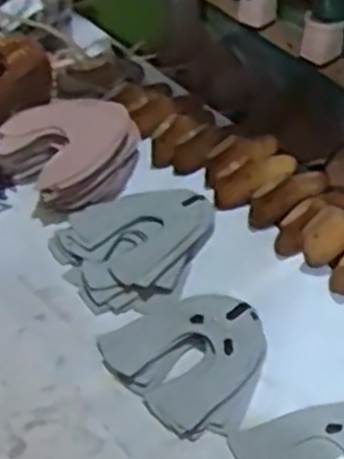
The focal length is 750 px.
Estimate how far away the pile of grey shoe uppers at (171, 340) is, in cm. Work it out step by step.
Opposite edges: (97, 347), (267, 347)
Actual size ~ 20.2 cm
Size in the image = 267 - 97 = 170 px
Distance from the camera = focal length * actual size / size in the image = 750 * 20.2 / 170 = 89.1 cm
